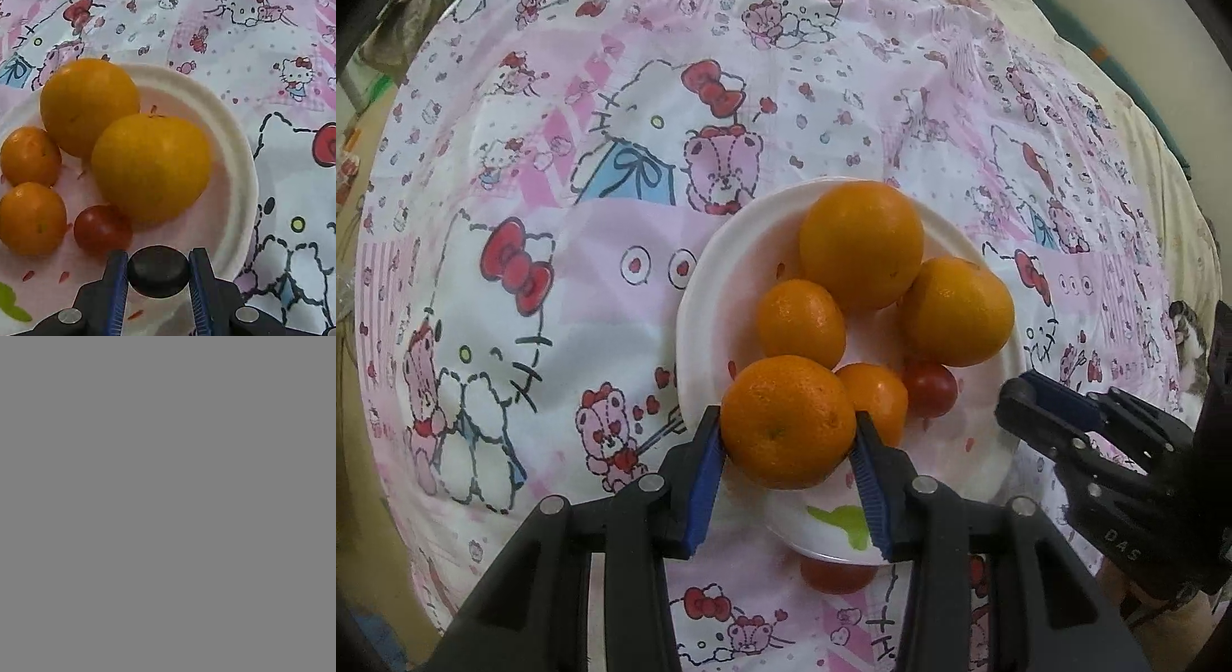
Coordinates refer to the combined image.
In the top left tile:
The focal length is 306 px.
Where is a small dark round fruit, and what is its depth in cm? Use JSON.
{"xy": [157, 275], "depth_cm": 11.0}
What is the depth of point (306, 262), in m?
0.131
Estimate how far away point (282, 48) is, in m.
0.192
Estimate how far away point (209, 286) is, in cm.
9.2
